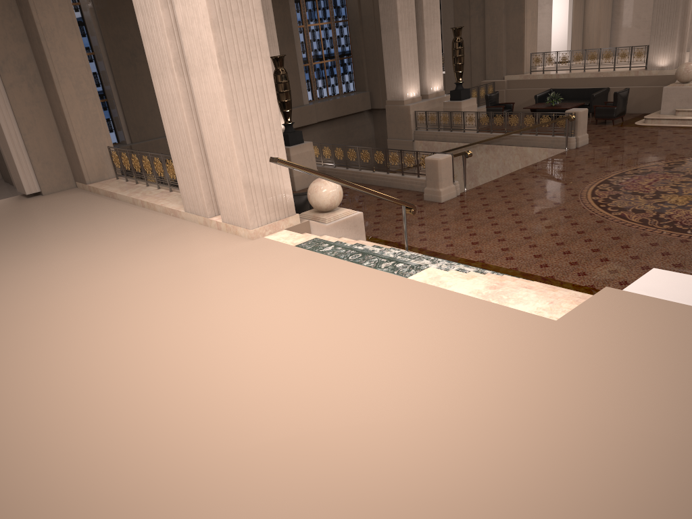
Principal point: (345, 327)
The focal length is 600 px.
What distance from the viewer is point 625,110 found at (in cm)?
1573

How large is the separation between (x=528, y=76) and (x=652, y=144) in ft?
22.7

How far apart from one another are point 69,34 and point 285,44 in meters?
12.5

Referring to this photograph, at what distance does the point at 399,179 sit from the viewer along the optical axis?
40.8 ft

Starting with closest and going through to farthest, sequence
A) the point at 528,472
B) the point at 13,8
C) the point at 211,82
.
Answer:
the point at 528,472, the point at 211,82, the point at 13,8

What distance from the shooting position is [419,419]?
366cm

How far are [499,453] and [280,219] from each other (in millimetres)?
5019

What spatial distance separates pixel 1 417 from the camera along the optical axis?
14.1 ft

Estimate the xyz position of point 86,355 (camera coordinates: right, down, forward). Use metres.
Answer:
(-2.19, 0.24, 5.02)

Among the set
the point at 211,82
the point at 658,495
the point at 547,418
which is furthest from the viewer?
the point at 211,82

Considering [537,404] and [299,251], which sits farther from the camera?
[299,251]

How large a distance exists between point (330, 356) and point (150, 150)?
1685 cm

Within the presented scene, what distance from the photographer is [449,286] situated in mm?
5384

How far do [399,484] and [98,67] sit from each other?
63.0 ft

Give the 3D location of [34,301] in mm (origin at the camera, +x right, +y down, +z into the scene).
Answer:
(-3333, -286, 6362)

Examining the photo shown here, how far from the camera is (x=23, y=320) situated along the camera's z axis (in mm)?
5900

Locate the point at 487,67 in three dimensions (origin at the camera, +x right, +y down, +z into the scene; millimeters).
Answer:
(4749, -8742, 19971)

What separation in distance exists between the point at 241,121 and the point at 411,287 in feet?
9.89

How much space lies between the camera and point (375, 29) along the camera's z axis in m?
23.2

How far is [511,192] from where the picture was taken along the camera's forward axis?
36.9ft

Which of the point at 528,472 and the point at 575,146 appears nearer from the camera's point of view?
the point at 528,472

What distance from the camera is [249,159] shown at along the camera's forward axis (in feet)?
23.1

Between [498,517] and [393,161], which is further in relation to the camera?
[393,161]
